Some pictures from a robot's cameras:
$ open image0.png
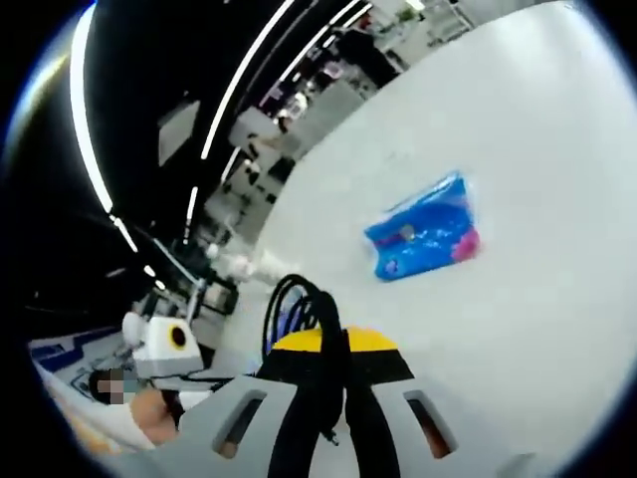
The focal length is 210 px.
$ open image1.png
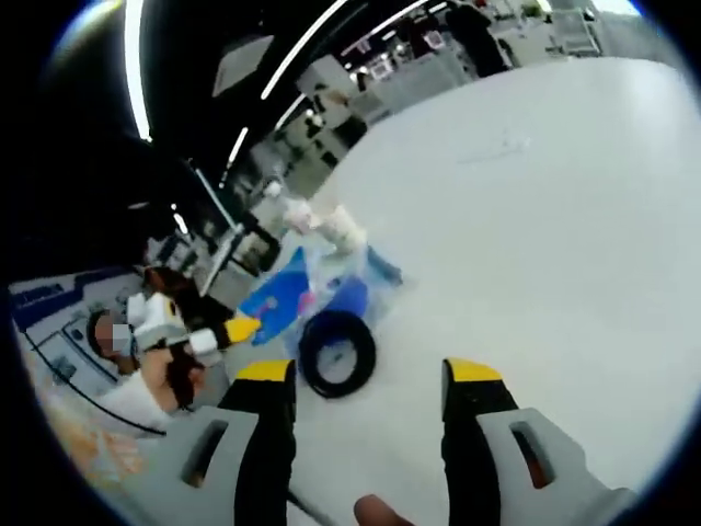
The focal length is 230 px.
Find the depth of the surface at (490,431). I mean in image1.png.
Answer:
45mm
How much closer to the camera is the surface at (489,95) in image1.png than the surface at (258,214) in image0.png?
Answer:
4182mm
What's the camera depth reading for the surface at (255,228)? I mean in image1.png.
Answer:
813mm
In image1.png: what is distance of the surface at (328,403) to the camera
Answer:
237mm
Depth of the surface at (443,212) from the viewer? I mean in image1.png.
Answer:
317mm
